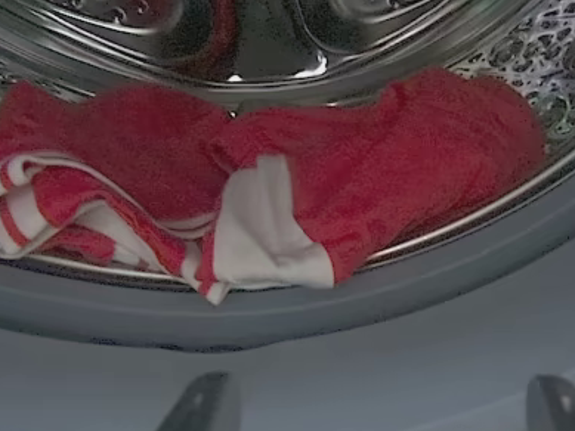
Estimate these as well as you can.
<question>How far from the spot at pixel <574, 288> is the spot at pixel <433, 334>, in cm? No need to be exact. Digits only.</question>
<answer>4</answer>
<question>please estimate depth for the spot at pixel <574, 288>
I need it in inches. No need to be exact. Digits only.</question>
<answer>7</answer>
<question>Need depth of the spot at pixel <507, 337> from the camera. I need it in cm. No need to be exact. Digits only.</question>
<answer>17</answer>
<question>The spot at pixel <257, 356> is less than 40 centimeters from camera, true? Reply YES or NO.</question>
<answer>YES</answer>
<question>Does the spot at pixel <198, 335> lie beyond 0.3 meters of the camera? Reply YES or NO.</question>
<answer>NO</answer>
